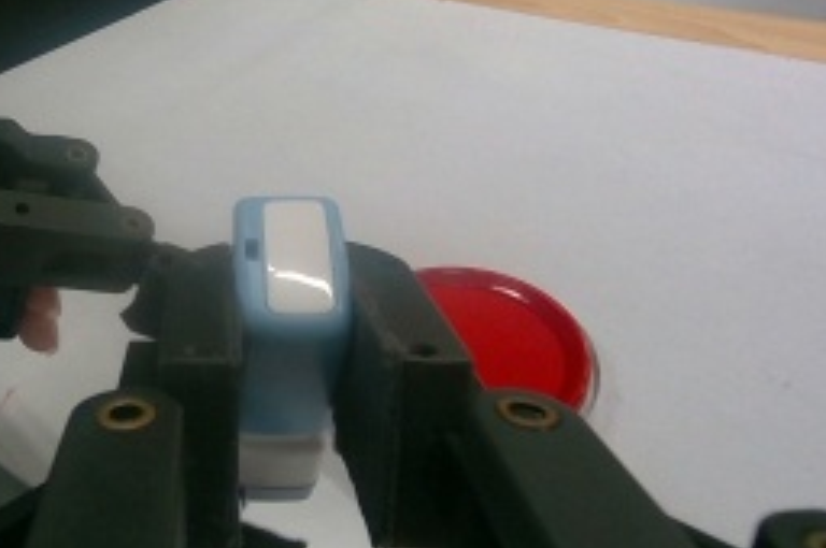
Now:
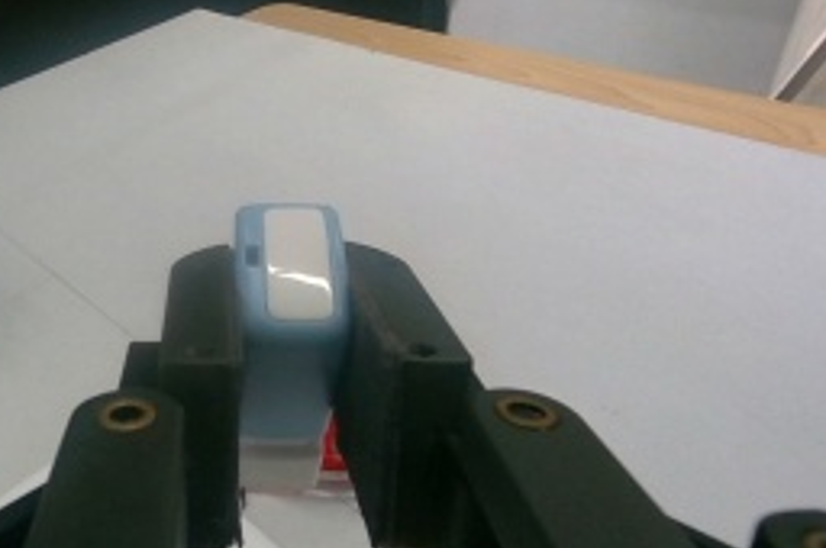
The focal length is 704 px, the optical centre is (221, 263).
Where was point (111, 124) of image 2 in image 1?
[167, 86]
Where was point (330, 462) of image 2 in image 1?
hidden
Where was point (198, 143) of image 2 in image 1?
[263, 102]
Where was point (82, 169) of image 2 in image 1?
[141, 133]
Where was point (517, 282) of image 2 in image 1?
[638, 239]
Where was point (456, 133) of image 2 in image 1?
[546, 81]
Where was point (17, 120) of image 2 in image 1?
[68, 86]
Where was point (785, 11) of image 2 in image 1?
out of view
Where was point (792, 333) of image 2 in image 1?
out of view
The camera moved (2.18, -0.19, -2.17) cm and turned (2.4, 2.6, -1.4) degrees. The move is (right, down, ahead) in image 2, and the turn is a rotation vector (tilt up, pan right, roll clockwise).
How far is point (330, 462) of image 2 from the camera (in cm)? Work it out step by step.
Match in image 1: hidden, so can't triangulate
Estimated depth ≈ 21.2 cm
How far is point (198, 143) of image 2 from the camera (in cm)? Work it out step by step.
Match in image 1: (263, 102)
Lens distortion: small
Without the rotation = (263, 102) rotated by (-2.4, -2.6, 1.4) degrees = (234, 134)
Parallax in x = 234 − 198 = 36 px
Pixels from centre = 234 − 221 = 13 px
Depth = (focal length × move right − pixels from centre × move ahead) / parallax = (704 × 2.18 − 13 × (-2.17)) / 36 = (1534.72 − (-28.21)) / 36 = 1562.93 / 36 = 43.4 cm
